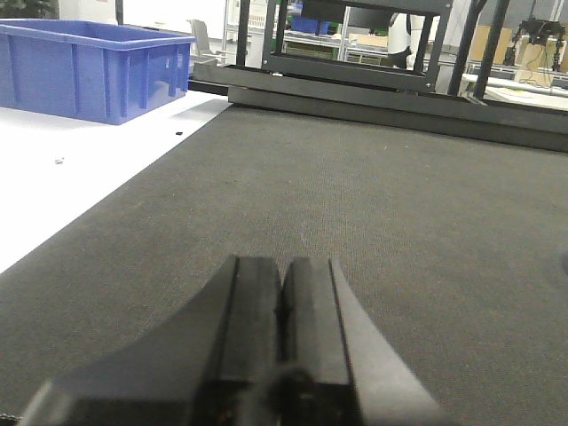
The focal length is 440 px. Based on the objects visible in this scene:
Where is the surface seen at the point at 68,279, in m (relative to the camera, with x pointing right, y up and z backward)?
(-0.160, -0.067, -0.347)

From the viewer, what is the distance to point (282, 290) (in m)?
0.104

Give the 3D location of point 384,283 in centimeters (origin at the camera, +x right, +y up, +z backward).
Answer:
(9.8, -8.0, -38.9)

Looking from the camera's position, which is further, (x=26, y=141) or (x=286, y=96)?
(x=286, y=96)

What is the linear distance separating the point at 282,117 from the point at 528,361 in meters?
0.831

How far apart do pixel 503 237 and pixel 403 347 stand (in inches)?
10.94

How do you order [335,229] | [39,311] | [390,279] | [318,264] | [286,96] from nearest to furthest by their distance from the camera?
[318,264]
[39,311]
[390,279]
[335,229]
[286,96]

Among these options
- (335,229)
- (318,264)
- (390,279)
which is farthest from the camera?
(335,229)

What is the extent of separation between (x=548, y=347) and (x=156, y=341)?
351 millimetres

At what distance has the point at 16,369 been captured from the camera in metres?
0.256

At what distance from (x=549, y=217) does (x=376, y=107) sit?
1.815ft

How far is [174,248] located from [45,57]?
614 mm

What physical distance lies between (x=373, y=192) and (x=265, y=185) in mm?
152

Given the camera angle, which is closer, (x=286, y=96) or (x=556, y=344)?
(x=556, y=344)

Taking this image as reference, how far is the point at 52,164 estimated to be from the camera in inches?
24.65

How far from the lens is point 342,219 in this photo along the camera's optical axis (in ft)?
1.682

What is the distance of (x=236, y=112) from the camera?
3.564ft

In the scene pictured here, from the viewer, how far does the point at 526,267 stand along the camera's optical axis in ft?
1.480

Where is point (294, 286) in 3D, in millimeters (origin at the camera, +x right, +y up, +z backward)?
(5, -21, -99)

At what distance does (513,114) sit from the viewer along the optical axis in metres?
1.042

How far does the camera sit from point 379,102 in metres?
1.071

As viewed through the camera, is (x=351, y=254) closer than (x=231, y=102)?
Yes

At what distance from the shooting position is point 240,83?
3.641 ft
